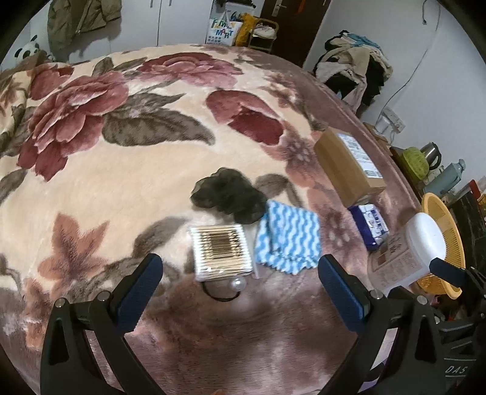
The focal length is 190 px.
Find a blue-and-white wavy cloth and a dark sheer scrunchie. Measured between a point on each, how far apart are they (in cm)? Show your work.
Blue-and-white wavy cloth: at (289, 238), depth ≈ 25.1 cm
Dark sheer scrunchie: at (229, 194), depth ≈ 23.6 cm
Difference across the image ≈ 10.0 cm
Depth difference = 25.1 - 23.6 = 1.5 cm
Straight-line distance = √(difference across the image² + depth difference²) = √(10.0² + 1.5²) = 10.1 cm
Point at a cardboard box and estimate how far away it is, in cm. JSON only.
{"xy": [349, 164], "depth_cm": 33.0}
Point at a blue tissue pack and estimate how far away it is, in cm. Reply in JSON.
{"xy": [369, 225], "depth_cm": 31.0}
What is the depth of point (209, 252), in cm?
22.2
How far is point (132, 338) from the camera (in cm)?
16.8
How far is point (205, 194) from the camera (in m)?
0.227
